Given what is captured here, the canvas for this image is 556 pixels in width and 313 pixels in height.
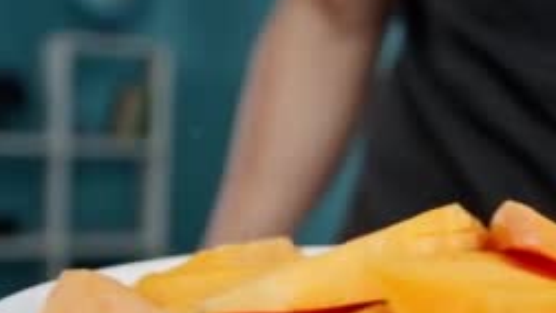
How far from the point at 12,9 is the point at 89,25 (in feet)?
0.66

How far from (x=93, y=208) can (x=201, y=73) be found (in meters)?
0.47

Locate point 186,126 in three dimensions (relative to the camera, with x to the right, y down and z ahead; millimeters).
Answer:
(-225, -73, 2782)

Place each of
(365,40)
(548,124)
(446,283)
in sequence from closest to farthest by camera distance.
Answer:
(446,283) → (548,124) → (365,40)

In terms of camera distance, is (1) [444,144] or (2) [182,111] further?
(2) [182,111]

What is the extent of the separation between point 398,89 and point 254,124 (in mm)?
134

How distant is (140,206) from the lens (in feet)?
9.45

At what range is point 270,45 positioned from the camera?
94 centimetres

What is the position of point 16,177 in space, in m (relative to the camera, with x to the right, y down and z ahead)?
(-0.66, 0.06, 2.88)

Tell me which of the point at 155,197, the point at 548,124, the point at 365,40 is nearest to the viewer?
the point at 548,124

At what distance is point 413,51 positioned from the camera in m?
0.83

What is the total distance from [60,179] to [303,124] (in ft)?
6.19

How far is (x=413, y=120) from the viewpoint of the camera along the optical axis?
0.80 m

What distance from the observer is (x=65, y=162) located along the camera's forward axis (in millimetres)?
2796

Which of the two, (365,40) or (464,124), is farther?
(365,40)

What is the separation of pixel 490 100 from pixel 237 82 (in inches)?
79.1

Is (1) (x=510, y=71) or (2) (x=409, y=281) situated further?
(1) (x=510, y=71)

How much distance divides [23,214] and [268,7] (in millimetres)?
839

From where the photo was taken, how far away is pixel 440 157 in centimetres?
77

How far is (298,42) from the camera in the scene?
92cm

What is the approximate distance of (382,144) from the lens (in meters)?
0.83

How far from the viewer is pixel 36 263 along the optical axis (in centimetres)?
283

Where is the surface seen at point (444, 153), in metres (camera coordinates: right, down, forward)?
(0.12, 0.00, 0.76)
